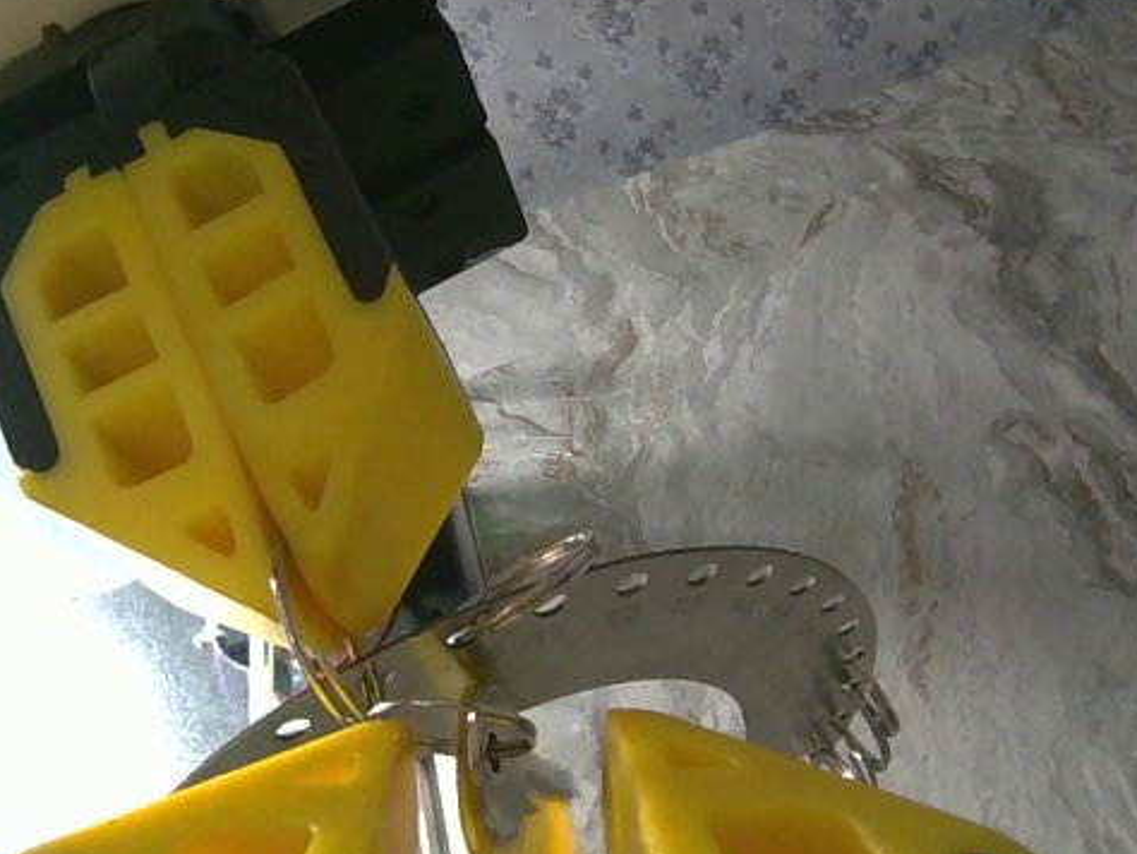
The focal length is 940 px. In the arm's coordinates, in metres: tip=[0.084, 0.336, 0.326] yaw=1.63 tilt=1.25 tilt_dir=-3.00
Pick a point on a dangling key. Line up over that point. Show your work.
Dangling key: at (514, 819)
Spot straight below the gripper: (557, 843)
Offset right in the image ~ -0.005 m
Offset up in the image ~ 0.002 m
Image right, in the arm's axes = (cos(yaw), sin(yaw)) = (cos(1.63), sin(1.63)) = (-0.059, 0.998)
Image up, in the arm's axes = (-sin(yaw), cos(yaw)) = (-0.998, -0.059)
Move = offset right * image right + offset up * image up = -0.005 * (-0.059, 0.998) + 0.002 * (-0.998, -0.059) = (-0.002, -0.005) m
Target = tip + move = (0.084, 0.336) + (-0.002, -0.005) = (0.082, 0.331) m
Length of the move = sqrt((-0.002)**2 + (-0.005)**2) = 0.005 m
Already lined up (within 0.02 m)? 0.005 < 0.02, so yes
